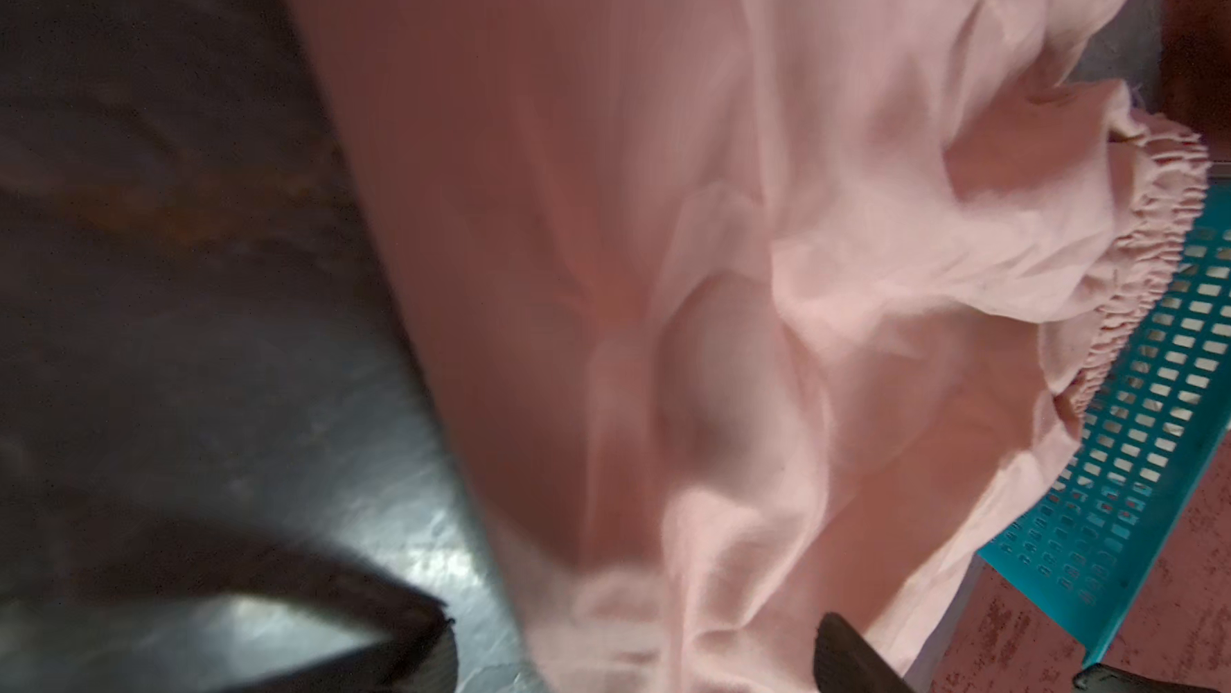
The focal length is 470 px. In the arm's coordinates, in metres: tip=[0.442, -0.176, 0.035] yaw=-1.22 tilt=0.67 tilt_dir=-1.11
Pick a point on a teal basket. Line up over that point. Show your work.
Teal basket: at (1078, 554)
Spot straight below the gripper: (565, 567)
Error right in the picture ≈ 0.388 m
Error up in the picture ≈ -0.164 m (measured in the arm's xy plane; from this camera angle, the point appears above the landing spot)
Picture right, in the arm's axes = (cos(yaw), sin(yaw)) = (cos(-1.22), sin(-1.22)) = (0.344, -0.939)
Picture up, in the arm's axes = (-sin(yaw), cos(yaw)) = (0.939, 0.344)
Move = error right × picture right + error up × picture up = 0.388 × (0.344, -0.939) + (-0.164) × (0.939, 0.344) = (-0.021, -0.421) m
Goal = tip + move = (0.442, -0.176) + (-0.021, -0.421) = (0.421, -0.597) m
Length of the move = √((-0.021)² + (-0.421)²) = 0.422 m
Lined up already (within 0.02 m)? 0.422 ≥ 0.02, so no
